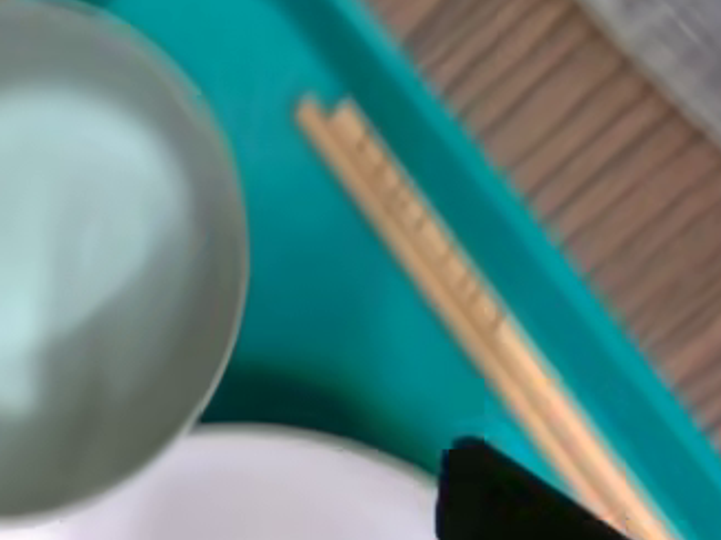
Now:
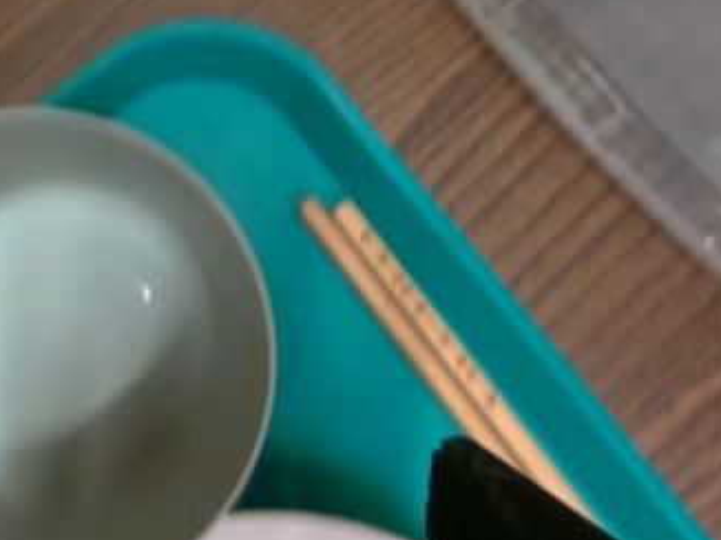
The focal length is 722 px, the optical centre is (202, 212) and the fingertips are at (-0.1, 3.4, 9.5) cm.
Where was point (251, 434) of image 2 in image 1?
[221, 346]
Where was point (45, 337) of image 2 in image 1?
[27, 249]
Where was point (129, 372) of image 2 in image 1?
[111, 285]
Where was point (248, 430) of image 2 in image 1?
[219, 342]
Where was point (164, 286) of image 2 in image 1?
[148, 198]
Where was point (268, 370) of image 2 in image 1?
[240, 285]
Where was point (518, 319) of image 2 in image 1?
[532, 233]
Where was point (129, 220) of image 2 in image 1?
[112, 129]
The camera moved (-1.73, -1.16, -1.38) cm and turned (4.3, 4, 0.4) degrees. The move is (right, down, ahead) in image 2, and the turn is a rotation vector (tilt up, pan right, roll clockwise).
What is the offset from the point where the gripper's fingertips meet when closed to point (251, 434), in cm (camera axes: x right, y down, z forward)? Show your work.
Match in image 1: (221, 346)
Lens distortion: small
With the camera's turn undone = (221, 346) rotated by (-4.3, -4, -0.4) degrees = (172, 403)
Disparity in x = 172 - 251 = -79 px
Pixels from centre = 172 - 202 = -30 px
Depth = (focal length * move right - pixels from centre * move ahead) / disparity = (722 * (-1.73) - (-30) * (-1.38)) / (-79) = (-1249.06 - 41.4) / (-79) = -1290.46 / (-79) = 16.3 cm
Right of the camera = (x - centre x) * depth / focal length = (251 - 202) * 16.3 / 722 = 1.1 cm
Down from the camera = (y - centre y) * depth / focal length = (434 - 212) * 16.3 / 722 = 5.0 cm
Offset = (right, down, depth) - fingertips = (1.1, 5.0, 16.3) - (-0.1, 3.4, 9.5) = (1.2, 1.6, 6.8) cm
Between the fingers? no
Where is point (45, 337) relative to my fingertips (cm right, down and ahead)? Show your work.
Match in image 1: (27, 249)
Lens distortion: small
With the camera's turn undone = (27, 249) rotated by (-4.3, -4, -0.4) degrees = (-28, 306)
Disparity in x = -28 - 45 = -73 px
Pixels from centre = -28 - 202 = -230 px
Depth = (focal length * move right - pixels from centre * move ahead) / disparity = (722 * (-1.73) - (-230) * (-1.38)) / (-73) = (-1249.06 - 317.4) / (-73) = -1566.46 / (-73) = 21.5 cm
Right of the camera = (x - centre x) * depth / focal length = (45 - 202) * 21.5 / 722 = -4.7 cm
Down from the camera = (y - centre y) * depth / focal length = (337 - 212) * 21.5 / 722 = 3.7 cm
Offset = (right, down, depth) - fingertips = (-4.7, 3.7, 21.5) - (-0.1, 3.4, 9.5) = (-4.6, 0.3, 12.0) cm
Between the fingers? no
